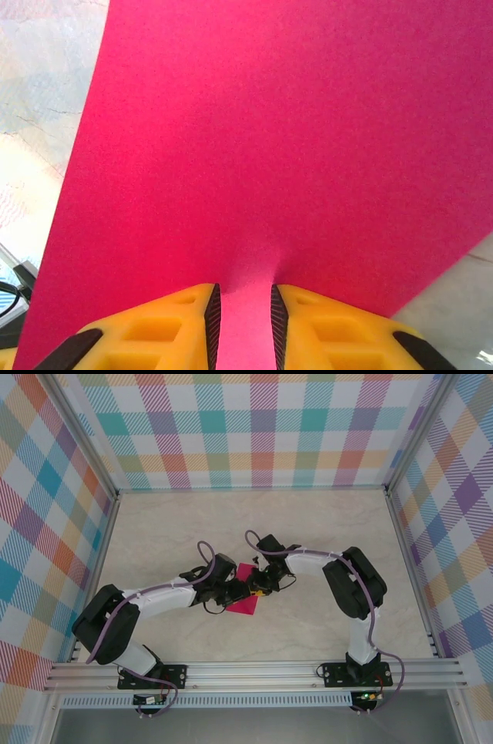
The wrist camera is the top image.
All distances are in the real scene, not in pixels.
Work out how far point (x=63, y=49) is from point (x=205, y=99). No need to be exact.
Estimated: 3 inches.

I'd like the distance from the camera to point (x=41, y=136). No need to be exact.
6 inches from the camera.

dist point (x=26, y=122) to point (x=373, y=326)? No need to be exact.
It's about 7 inches.

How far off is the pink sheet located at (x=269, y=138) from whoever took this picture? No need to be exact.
Estimated at 3 inches.

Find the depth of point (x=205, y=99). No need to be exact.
Maybe 3 inches.

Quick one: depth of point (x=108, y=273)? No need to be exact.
5 inches from the camera.

